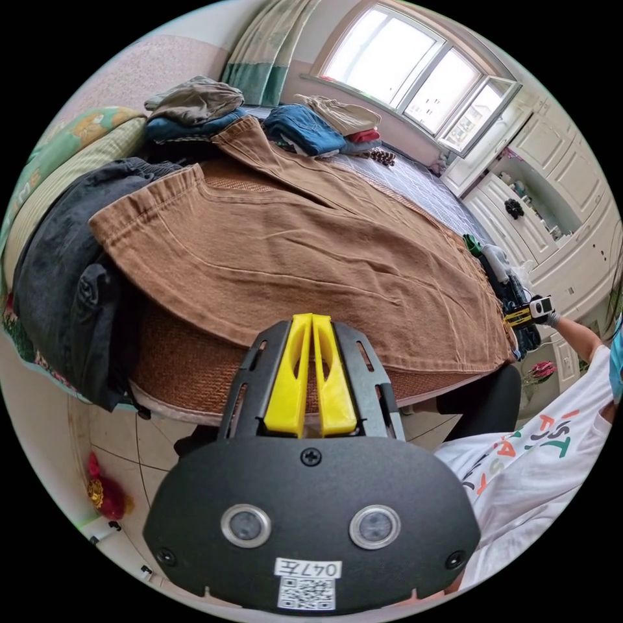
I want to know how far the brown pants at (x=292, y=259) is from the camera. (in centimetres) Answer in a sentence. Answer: The depth is 30.9 cm.
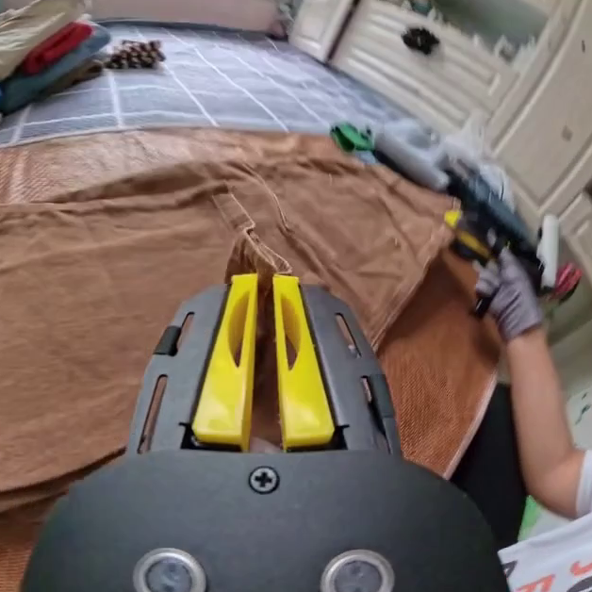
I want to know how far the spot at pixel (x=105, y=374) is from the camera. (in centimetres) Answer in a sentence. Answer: The depth is 23.2 cm.
